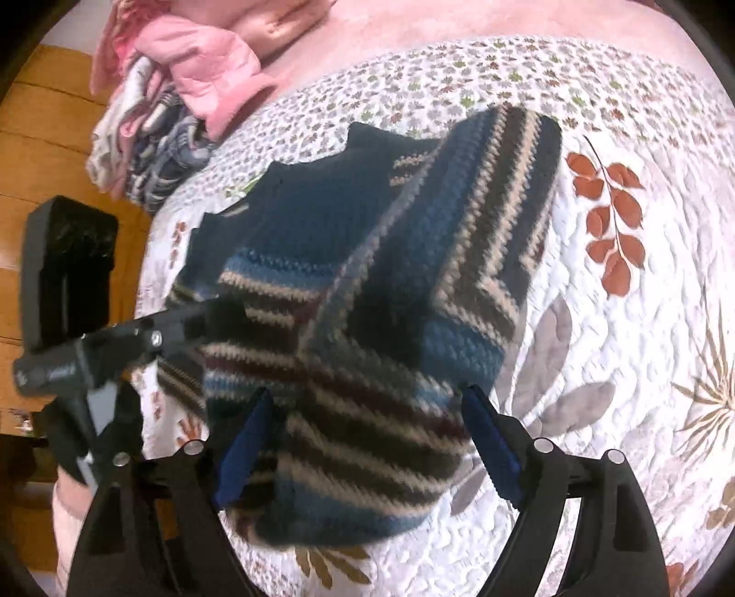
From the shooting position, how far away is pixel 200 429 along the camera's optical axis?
31.4 cm

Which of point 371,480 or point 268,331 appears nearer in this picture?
point 371,480

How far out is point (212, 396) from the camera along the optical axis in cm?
14.9

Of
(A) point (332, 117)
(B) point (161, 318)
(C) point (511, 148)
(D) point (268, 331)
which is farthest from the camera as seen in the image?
(A) point (332, 117)

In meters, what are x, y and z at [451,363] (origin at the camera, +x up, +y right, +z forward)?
(-0.021, 0.035, 0.111)

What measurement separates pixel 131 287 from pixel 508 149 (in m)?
1.946

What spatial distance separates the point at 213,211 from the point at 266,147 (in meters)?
0.133

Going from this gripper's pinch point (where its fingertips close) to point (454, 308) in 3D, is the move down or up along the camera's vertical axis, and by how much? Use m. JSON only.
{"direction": "up", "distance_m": 0.038}

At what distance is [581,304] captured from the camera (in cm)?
13.0

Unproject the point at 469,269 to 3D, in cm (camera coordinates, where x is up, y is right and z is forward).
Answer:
(1.8, 4.4, 11.4)

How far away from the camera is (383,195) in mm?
187

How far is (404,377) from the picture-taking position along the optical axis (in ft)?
0.370

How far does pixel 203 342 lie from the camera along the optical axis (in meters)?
0.105

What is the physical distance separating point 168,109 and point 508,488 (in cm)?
70.4

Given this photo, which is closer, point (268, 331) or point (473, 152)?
point (473, 152)

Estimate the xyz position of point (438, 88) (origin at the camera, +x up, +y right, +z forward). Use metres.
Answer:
(0.211, 0.067, 0.196)

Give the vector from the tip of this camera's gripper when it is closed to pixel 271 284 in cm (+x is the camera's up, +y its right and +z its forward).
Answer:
(5.4, -6.1, 3.8)

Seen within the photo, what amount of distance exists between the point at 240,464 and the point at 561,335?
0.169 metres

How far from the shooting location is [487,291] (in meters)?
0.115

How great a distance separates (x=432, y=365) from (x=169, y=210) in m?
0.665

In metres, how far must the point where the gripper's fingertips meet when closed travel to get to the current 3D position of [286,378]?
0.053

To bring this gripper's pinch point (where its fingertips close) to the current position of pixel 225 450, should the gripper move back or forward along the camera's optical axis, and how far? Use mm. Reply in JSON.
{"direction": "back", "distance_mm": 58}

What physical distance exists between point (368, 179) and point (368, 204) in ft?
0.075

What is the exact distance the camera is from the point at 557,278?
140 millimetres

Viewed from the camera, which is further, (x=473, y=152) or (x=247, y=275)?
(x=247, y=275)

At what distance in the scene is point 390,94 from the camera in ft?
0.722

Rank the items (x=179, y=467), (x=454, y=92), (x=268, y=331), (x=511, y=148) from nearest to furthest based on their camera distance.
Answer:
1. (x=179, y=467)
2. (x=511, y=148)
3. (x=268, y=331)
4. (x=454, y=92)
